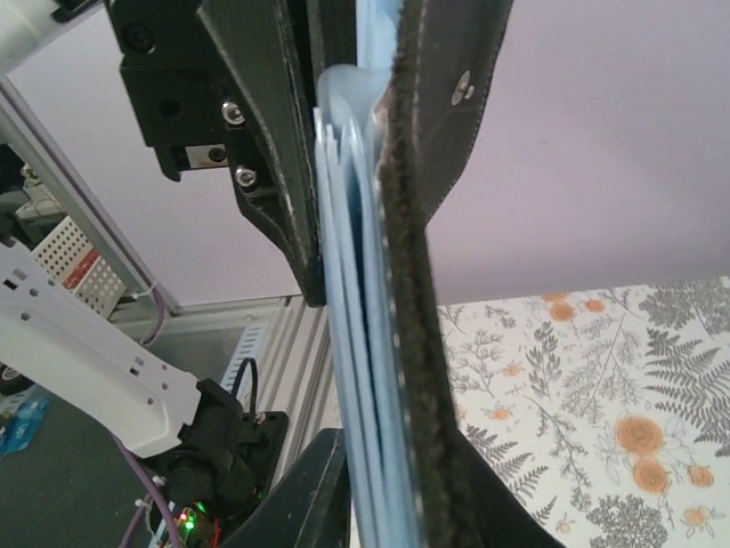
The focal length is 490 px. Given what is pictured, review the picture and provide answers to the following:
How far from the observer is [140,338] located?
0.79 metres

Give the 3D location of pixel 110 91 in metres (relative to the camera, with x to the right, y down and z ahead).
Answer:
(-0.297, -0.212, 0.583)

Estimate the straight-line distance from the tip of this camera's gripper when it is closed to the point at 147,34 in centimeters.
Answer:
12.4

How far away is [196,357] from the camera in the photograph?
71.9 cm

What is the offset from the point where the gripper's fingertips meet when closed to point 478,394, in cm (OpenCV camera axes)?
(12.0, 9.8, 44.0)

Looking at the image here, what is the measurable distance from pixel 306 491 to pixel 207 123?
0.410 feet

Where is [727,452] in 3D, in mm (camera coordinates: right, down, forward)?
(321, 158, 414)

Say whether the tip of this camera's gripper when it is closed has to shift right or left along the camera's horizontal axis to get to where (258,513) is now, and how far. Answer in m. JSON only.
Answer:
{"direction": "left", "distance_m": 0.020}

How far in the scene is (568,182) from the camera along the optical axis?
549 millimetres

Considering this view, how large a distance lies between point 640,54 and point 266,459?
0.56 meters

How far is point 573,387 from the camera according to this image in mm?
506

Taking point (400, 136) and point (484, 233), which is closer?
point (400, 136)

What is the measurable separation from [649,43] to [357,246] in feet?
1.68

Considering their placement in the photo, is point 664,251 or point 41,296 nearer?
point 41,296

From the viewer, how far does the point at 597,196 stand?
556mm

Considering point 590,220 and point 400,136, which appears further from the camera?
point 590,220

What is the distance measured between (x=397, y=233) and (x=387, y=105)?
0.02 meters

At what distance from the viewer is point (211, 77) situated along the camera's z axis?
0.14 m

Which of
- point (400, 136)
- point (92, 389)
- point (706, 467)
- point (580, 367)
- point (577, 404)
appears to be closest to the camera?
point (400, 136)

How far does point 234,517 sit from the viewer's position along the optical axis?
0.49 m

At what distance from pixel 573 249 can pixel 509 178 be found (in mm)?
134

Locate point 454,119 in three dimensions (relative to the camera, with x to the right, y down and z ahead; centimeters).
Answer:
(1.6, -2.7, 8.4)

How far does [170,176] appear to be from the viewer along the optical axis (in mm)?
174

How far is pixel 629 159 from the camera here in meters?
0.52

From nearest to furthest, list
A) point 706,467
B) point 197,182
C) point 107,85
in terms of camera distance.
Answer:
1. point 706,467
2. point 107,85
3. point 197,182

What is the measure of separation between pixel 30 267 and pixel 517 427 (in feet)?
1.46

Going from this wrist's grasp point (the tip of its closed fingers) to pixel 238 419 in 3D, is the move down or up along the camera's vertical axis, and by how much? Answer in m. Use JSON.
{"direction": "down", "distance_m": 0.103}
